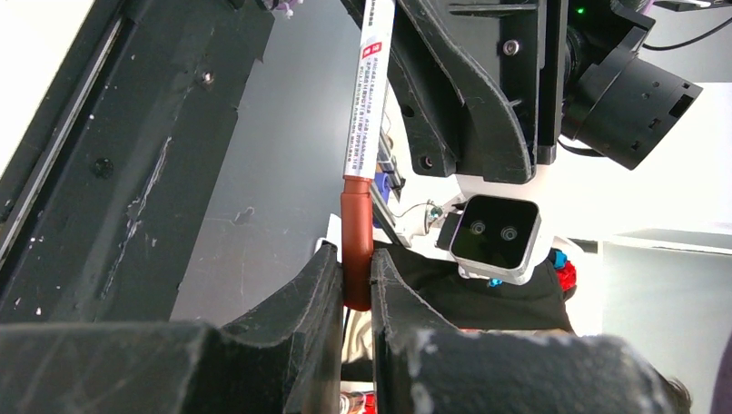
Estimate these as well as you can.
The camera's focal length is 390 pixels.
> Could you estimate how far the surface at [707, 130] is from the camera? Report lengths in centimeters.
222.0
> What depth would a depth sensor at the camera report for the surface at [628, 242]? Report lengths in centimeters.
233.4
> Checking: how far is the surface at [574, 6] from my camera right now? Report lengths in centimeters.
24.3
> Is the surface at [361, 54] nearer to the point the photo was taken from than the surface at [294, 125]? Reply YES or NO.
YES.
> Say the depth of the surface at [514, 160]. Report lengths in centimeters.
18.0
